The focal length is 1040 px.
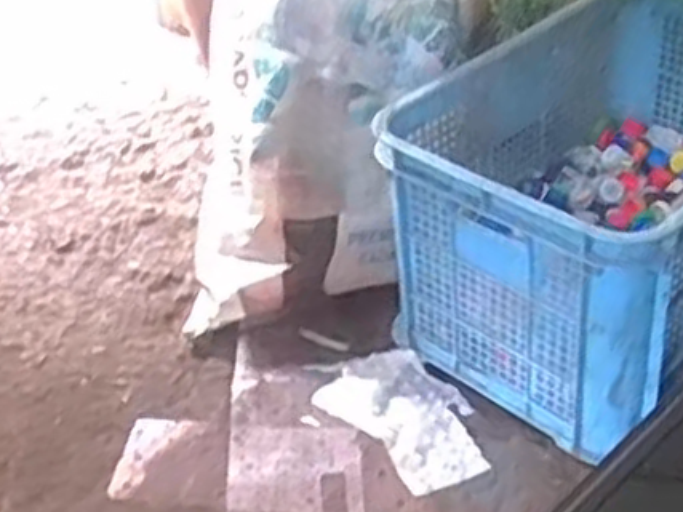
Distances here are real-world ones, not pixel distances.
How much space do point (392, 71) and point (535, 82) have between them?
0.621 feet

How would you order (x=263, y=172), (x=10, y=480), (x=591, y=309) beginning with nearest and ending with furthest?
1. (x=591, y=309)
2. (x=10, y=480)
3. (x=263, y=172)

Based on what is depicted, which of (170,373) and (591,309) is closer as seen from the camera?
(591,309)

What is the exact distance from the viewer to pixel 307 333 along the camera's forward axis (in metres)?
1.30

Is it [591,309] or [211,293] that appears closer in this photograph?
[591,309]

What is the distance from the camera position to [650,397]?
1021 mm

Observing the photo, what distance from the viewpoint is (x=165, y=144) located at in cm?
170.2

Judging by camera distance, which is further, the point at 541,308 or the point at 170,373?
the point at 170,373

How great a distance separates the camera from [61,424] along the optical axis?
3.925ft

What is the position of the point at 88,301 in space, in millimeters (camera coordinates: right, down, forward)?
(-326, 58, 1373)

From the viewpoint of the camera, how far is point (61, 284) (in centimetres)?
140.6

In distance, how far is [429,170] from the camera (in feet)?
3.45

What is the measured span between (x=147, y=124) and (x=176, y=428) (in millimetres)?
717

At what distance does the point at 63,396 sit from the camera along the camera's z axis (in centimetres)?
123.4

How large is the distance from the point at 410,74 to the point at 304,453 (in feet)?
1.55

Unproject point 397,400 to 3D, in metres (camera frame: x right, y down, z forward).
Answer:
(0.065, 0.165, 1.197)

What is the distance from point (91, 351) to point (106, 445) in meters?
0.16

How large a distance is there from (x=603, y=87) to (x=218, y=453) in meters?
0.72

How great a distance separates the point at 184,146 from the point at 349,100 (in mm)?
541

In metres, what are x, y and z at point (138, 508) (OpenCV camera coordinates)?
(-0.208, 0.259, 1.096)

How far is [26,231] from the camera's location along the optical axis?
151.3 centimetres

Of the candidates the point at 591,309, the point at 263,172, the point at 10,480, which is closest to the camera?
the point at 591,309

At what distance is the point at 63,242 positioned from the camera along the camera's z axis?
58.66 inches
